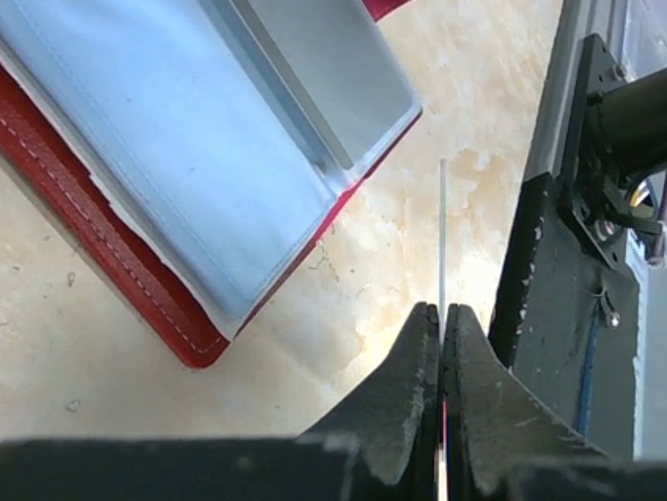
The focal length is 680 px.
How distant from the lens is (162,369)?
179mm

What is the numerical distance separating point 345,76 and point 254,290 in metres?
0.09

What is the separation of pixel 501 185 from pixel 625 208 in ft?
0.38

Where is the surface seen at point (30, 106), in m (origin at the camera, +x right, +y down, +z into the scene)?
(-0.068, -0.033, 0.166)

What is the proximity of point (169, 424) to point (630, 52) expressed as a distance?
52.4 centimetres

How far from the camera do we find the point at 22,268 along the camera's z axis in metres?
0.16

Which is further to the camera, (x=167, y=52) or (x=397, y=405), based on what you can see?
(x=167, y=52)

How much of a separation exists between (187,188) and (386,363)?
0.317 feet

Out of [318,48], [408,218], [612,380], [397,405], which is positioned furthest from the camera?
[612,380]

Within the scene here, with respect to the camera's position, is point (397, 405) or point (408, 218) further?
point (408, 218)

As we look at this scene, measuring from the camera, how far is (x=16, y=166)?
0.17 m

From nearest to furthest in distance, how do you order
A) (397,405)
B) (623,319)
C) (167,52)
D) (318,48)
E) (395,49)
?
(397,405)
(167,52)
(318,48)
(395,49)
(623,319)

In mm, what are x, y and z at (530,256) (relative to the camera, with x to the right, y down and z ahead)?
(101, 3, 336)

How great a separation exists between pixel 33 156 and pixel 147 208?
0.03 metres

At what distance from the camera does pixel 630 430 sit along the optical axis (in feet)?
1.17

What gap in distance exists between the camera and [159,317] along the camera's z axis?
0.588 ft

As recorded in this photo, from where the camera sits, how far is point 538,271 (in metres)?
0.34

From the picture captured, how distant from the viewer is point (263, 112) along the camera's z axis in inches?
8.41

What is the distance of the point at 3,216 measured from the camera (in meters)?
0.16

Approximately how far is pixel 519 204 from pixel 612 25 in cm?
27.6

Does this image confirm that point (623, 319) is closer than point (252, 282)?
No

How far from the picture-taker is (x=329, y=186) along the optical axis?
0.23m

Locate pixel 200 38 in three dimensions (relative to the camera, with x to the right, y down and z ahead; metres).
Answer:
(-0.037, -0.061, 0.202)
